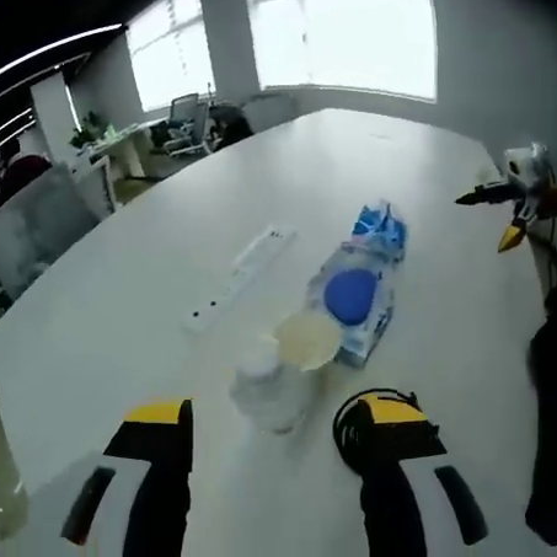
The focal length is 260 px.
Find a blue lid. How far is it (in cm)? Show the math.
Location: (353, 296)
Endpoints: (325, 290), (371, 301)
Size in pixels = sqrt((371 - 325)**2 + (301 - 290)**2) = 47 px
Actual size ~ 7.3 cm
Depth = focal length * actual size / size in pixels = 260 * 7.3 / 47 = 40.4 cm
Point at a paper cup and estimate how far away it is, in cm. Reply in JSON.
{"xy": [308, 336], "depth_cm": 28.1}
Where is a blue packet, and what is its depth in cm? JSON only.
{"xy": [380, 230], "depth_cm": 47.8}
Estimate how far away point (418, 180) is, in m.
0.655
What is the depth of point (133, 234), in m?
0.626
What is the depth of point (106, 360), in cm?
36.5
